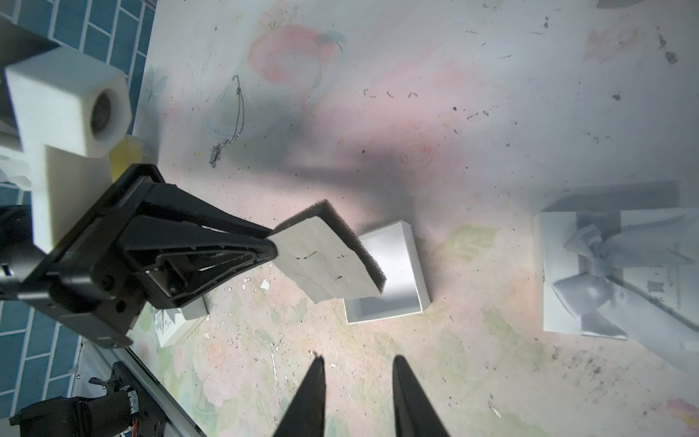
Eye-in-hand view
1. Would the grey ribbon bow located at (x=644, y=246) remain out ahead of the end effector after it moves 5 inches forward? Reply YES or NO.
NO.
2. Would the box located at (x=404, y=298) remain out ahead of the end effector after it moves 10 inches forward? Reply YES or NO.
NO.
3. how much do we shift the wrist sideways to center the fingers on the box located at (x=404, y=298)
Right 1.8 inches.
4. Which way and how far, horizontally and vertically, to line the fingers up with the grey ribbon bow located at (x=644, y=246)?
Right 6.7 inches / up 0.5 inches.
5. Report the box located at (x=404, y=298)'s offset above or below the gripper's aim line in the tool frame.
Down 2.8 inches.
